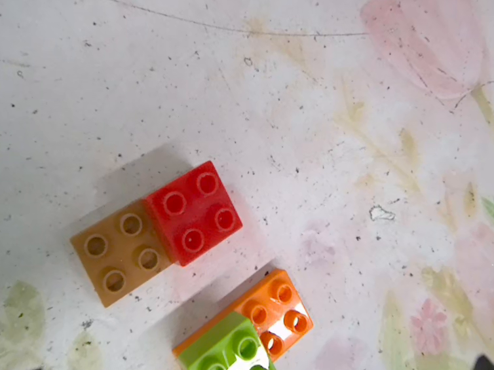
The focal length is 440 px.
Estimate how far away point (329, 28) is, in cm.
26.7
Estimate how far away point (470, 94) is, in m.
0.31
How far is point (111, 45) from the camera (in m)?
0.21
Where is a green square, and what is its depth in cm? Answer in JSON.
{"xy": [229, 365], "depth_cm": 18.5}
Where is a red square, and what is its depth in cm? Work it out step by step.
Location: (194, 215)
Edges: (159, 233), (229, 197)
Size in the image = √((229 - 159)² + (233 - 197)²) = 79 px
Actual size ≈ 3.3 cm
Depth = focal length · actual size / size in the image = 440 · 3.3 / 79 = 18.4 cm
